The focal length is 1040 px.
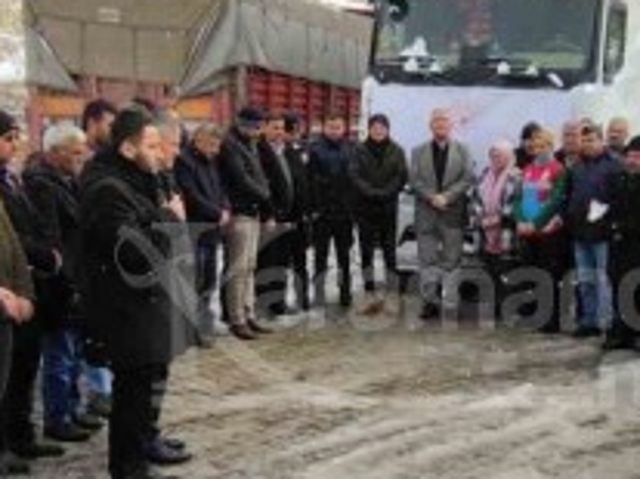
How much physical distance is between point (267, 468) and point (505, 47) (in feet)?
17.3

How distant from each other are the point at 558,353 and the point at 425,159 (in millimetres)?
2086

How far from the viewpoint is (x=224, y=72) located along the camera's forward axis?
1322 centimetres

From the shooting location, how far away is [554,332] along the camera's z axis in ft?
28.2

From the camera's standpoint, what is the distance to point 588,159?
8136 millimetres

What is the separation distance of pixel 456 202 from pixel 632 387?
2.64 metres

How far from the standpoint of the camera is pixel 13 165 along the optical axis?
580 centimetres

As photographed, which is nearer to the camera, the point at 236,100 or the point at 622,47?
the point at 622,47

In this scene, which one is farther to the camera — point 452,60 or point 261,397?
point 452,60

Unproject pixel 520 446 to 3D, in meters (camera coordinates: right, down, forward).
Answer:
(1.10, 1.13, 5.54)

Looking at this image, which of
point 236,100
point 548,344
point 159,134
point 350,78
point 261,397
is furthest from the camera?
point 350,78

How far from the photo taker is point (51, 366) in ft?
19.6

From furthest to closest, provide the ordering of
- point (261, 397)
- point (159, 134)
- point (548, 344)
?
1. point (548, 344)
2. point (261, 397)
3. point (159, 134)

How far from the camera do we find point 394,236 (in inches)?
373

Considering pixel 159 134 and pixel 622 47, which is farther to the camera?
pixel 622 47

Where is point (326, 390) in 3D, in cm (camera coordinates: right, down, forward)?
(5, 98, 670)

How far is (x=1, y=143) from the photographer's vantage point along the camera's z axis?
17.2 feet

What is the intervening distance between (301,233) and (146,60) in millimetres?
5459

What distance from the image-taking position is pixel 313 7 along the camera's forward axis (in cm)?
1484

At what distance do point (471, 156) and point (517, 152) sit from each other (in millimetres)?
524

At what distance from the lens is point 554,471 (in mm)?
5145

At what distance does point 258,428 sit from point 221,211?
7.56 ft

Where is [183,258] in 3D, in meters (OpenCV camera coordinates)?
(-0.62, 0.09, 4.99)
